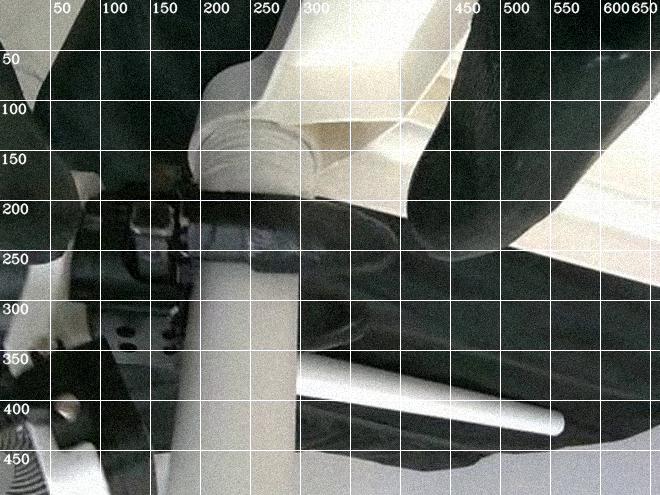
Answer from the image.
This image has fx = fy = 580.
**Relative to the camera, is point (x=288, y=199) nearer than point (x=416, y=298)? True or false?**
true

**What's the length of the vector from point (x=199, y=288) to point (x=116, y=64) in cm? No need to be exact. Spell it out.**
eleven centimetres

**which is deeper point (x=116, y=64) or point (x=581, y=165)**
point (x=116, y=64)

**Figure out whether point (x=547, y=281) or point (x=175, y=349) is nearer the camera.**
point (x=175, y=349)

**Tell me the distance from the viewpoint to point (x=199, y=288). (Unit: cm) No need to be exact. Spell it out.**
nineteen centimetres

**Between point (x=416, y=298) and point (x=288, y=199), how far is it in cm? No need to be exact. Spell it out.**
nineteen centimetres

